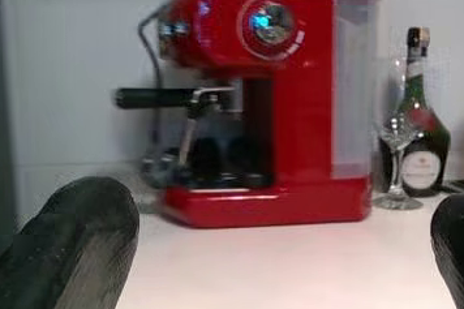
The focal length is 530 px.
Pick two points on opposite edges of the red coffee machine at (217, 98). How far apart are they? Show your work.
Physical size: about 31.6 cm
Edges: (116, 94), (370, 104)
Size in the image = sqrt((370 - 116)^2 + (104 - 94)^2) = 254 px
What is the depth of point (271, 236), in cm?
57.5
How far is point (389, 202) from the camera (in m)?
0.71
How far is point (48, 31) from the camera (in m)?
0.79
